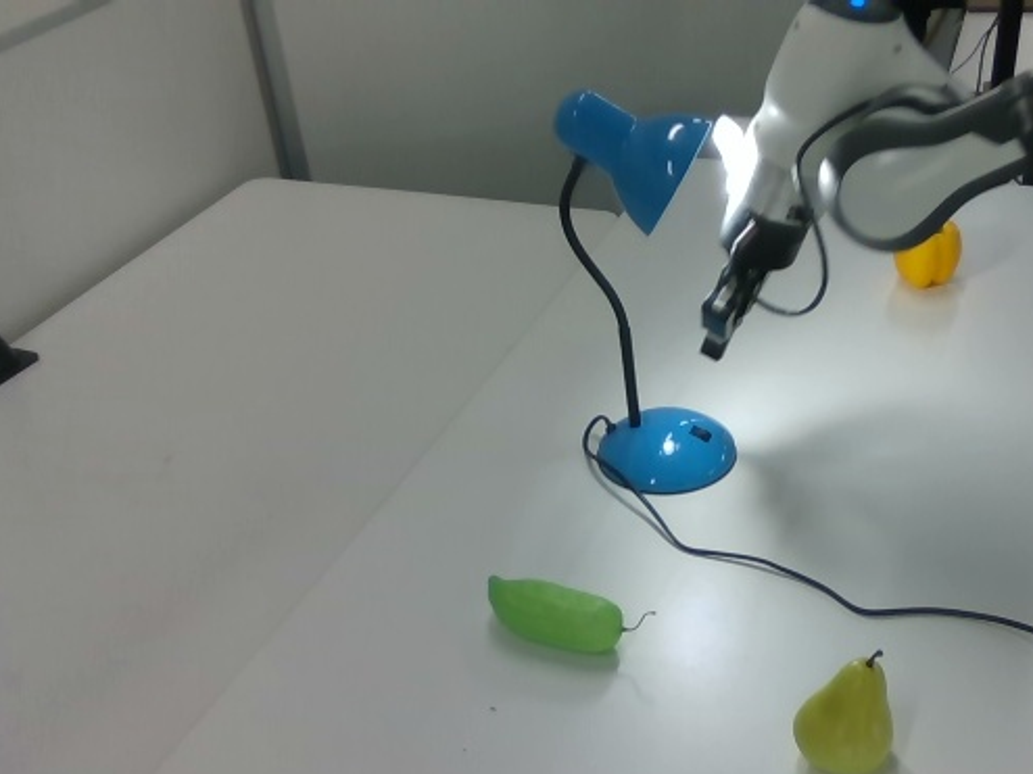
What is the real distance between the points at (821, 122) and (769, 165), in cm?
5.8
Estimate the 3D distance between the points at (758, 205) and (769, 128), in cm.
6.4
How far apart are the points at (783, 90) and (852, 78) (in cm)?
5.6
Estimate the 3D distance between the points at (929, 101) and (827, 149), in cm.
9.5
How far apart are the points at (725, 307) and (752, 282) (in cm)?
3.7
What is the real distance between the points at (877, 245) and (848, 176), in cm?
5.9
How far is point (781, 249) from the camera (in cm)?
109.1
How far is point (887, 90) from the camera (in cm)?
98.9
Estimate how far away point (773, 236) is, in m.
1.080
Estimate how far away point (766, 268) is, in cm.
110.3
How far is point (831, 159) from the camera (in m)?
0.943
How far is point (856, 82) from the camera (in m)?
0.976
